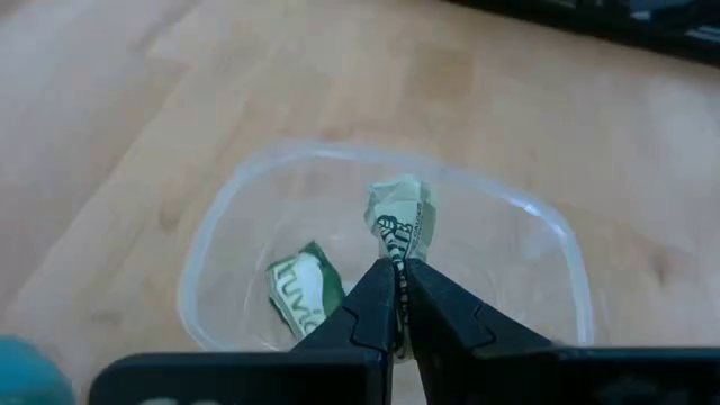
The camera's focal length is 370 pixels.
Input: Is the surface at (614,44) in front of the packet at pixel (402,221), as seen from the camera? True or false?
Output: false
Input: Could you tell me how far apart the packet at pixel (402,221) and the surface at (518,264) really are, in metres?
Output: 0.106
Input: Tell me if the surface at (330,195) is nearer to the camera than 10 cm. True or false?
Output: false
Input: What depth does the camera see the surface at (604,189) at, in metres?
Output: 0.228
